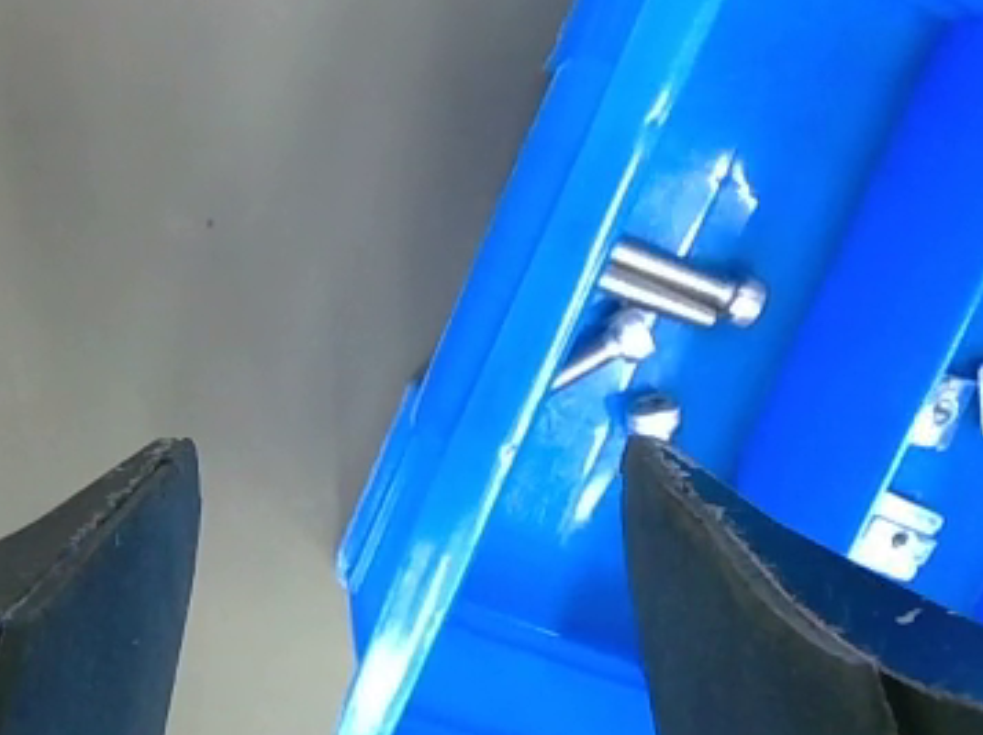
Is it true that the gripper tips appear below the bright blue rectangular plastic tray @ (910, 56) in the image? yes
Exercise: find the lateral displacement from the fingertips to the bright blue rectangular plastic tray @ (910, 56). 12 centimeters to the right
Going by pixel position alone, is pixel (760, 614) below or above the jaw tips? below
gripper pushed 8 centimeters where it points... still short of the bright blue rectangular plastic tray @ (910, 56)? yes
